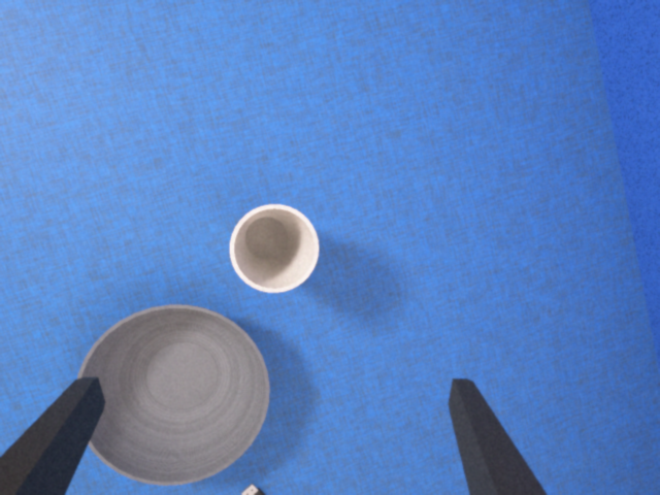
In the wrist image, what vertical offset does the bowl at 176,394 have from the end effector's pointing axis?
(A) 270mm up (B) 270mm down
-> (B)
From the wrist camera view, is the cup at 273,248 on the gripper's left side?
(A) No (B) Yes
-> (B)
State the lateral offset of the bowl at 176,394 with respect to the gripper tips.
(A) 134mm left (B) 134mm right
-> (A)
After going 690mm forward, am I still short of the cup at 273,248?
(A) Yes (B) No
-> (B)
How far forward must the end effector still travel before its fingertips draw level with point 57,6?
(A) 49mm (B) 195mm (C) 387mm (D) 98mm
-> (C)
